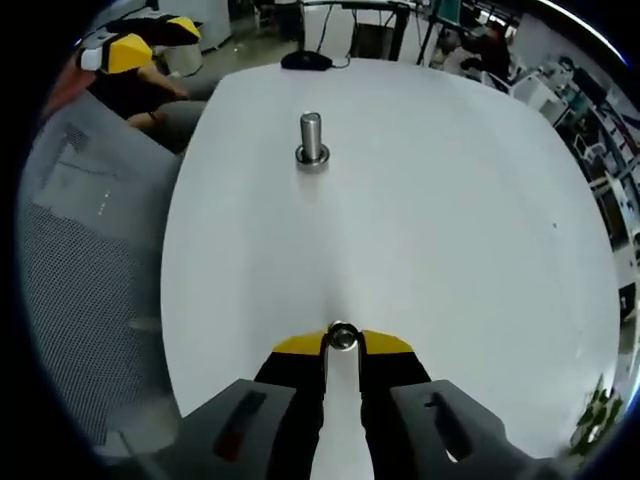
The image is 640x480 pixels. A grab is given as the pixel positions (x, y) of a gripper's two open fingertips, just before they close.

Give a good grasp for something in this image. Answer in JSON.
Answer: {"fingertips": [[292, 128], [334, 156]]}

